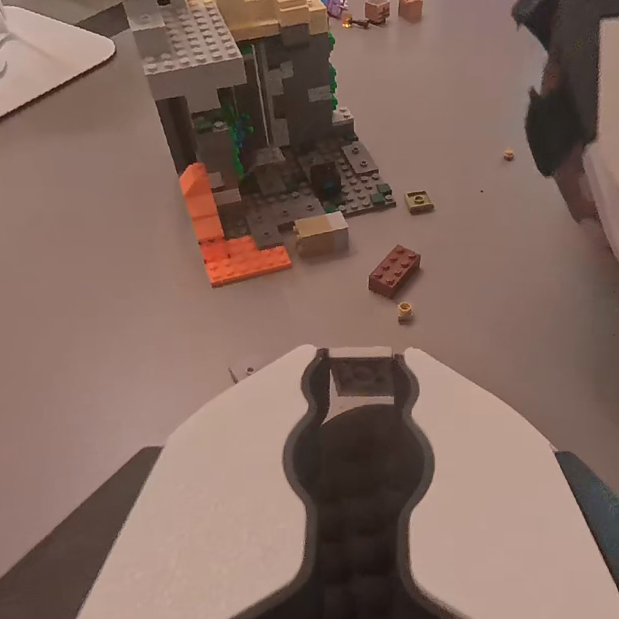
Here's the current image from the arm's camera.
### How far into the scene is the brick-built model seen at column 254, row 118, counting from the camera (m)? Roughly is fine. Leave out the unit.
0.40

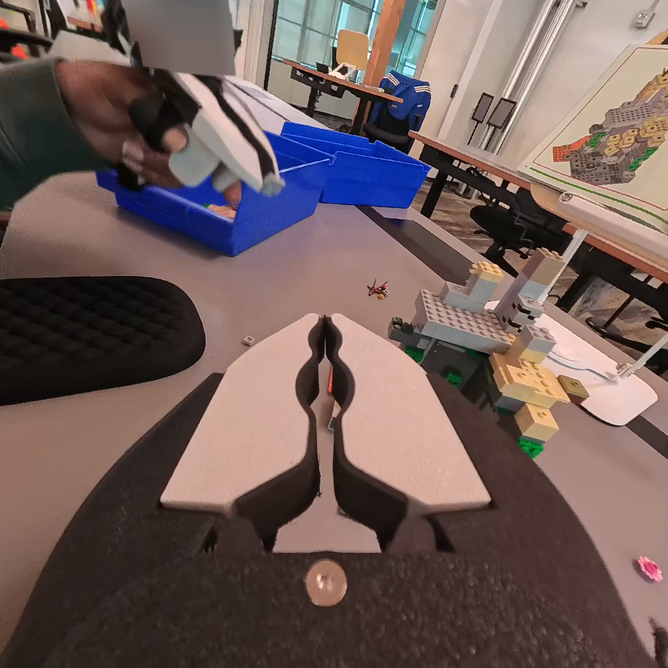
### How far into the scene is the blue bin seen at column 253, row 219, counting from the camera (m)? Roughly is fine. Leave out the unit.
0.44

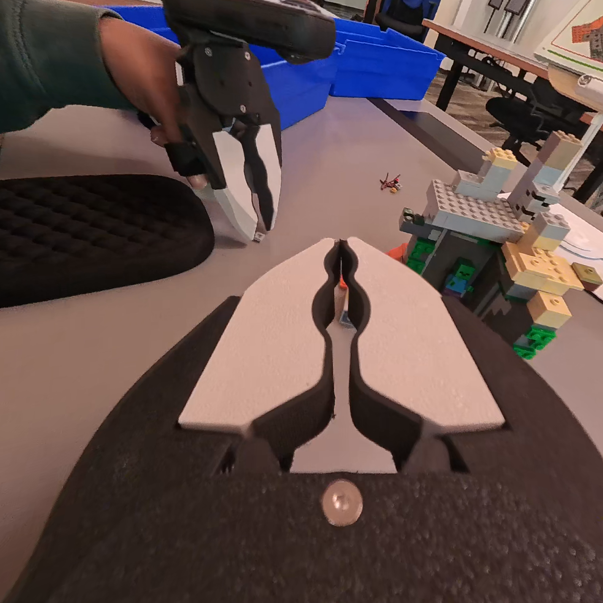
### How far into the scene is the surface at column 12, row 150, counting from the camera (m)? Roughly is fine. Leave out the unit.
0.35

